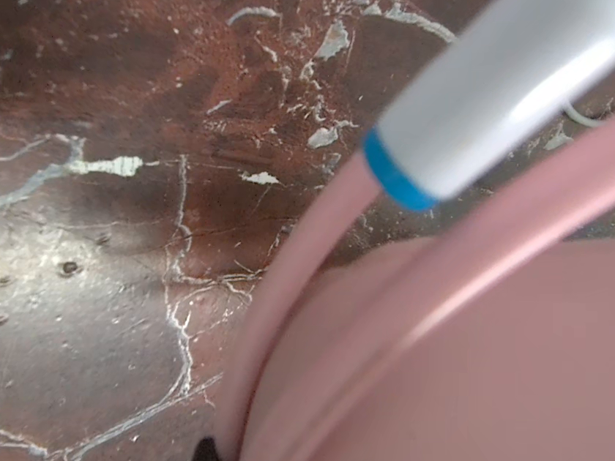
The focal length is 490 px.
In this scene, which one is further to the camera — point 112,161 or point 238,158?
point 238,158

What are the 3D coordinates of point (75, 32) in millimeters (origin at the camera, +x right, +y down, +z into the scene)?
(-59, -47, 115)

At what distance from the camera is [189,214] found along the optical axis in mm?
160

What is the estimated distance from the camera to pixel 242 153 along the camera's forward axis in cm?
16.2

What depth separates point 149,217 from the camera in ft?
0.496

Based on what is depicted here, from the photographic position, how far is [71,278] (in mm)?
144

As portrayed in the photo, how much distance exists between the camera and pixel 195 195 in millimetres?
158

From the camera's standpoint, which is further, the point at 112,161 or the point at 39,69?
the point at 112,161

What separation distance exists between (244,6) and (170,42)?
2.5 centimetres

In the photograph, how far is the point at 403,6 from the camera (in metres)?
0.175

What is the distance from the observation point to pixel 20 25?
10.6cm

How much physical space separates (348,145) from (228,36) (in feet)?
0.219

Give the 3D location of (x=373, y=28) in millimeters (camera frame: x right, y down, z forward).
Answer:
(22, -66, 172)

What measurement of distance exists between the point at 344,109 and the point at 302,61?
27 mm

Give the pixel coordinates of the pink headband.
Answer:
(597, 425)

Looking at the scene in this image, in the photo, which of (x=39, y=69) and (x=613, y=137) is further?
(x=39, y=69)

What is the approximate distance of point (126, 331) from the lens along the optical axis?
16.5cm

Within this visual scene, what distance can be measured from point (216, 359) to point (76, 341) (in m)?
0.058
